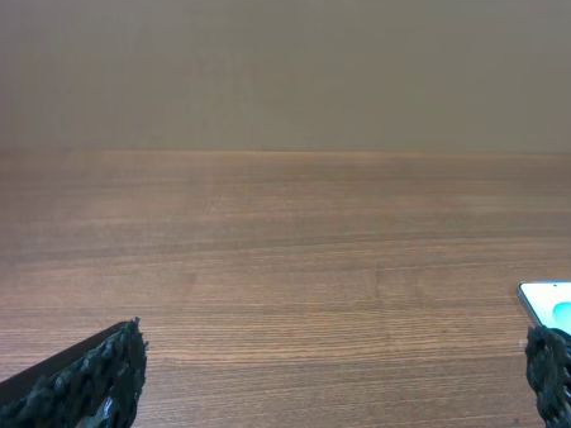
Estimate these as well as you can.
How much does the wrist need to advance for the fingertips to be even with the phone?
a. 205mm
b. 979mm
c. 93mm
d. 448mm
Answer: a.
Would lining up on the phone mean heading right?
a. Yes
b. No
Answer: a.
